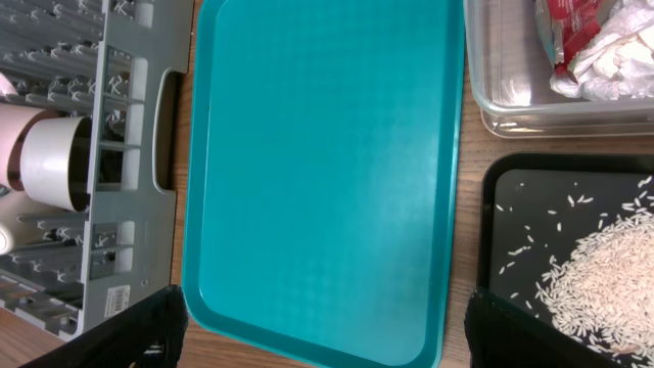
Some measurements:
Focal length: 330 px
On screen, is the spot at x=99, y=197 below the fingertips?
No
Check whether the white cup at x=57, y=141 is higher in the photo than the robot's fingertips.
Yes
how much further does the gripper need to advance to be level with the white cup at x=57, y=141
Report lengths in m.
~0.271 metres
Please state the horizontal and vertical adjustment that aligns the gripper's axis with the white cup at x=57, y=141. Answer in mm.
Left 293 millimetres, down 37 millimetres
